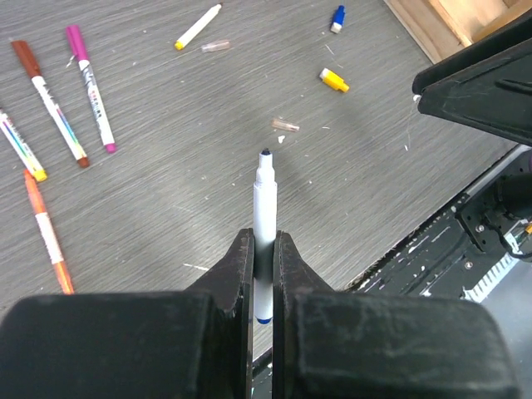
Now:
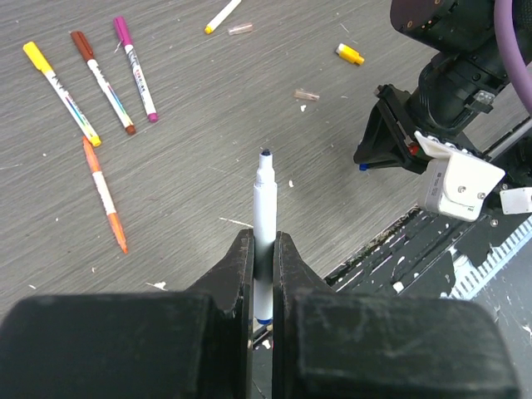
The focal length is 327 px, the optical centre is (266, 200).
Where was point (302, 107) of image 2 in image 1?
[280, 138]
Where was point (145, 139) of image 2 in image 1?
[100, 172]
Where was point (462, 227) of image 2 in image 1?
[437, 269]
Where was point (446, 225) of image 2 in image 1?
[422, 268]
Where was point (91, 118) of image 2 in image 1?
[36, 146]
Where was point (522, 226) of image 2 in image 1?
[494, 267]
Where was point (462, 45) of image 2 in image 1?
moved
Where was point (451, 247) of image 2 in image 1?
[426, 291]
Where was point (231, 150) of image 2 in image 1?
[200, 186]
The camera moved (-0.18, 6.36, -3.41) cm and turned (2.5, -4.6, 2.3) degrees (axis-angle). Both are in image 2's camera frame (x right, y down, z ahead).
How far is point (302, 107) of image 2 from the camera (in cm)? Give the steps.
Match in image 1: (280, 138)
Lens distortion: small
Corrected for the turn = (280, 138) rotated by (-2.5, 4.6, -2.3) degrees = (304, 151)
Shift in y = 151 − 107 = 44 px
Pixels from centre = 151 − 200 = -49 px
Depth = (focal length × move down − pixels from centre × move ahead) / shift = (327 × 6.36 − (-49) × (-3.41)) / 44 = (2079.72 − 167.09) / 44 = 1912.63 / 44 = 43.5 cm
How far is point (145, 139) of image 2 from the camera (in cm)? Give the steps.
Match in image 1: (100, 172)
Lens distortion: small
Corrected for the turn = (100, 172) rotated by (-2.5, 4.6, -2.3) degrees = (131, 193)
Shift in y = 193 − 139 = 54 px
Pixels from centre = 193 − 200 = -7 px
Depth = (focal length × move down − pixels from centre × move ahead) / shift = (327 × 6.36 − (-7) × (-3.41)) / 54 = (2079.72 − 23.87) / 54 = 2055.85 / 54 = 38.1 cm
